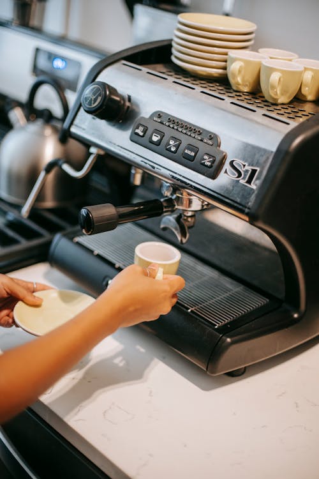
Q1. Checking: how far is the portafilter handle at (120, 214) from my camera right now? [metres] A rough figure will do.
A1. 1.2

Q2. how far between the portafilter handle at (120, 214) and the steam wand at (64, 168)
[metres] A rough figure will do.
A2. 0.2

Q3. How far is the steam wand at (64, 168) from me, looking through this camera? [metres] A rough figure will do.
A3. 1.4

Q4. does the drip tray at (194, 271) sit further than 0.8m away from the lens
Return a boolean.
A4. true

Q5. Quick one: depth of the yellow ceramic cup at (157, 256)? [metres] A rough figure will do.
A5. 1.3

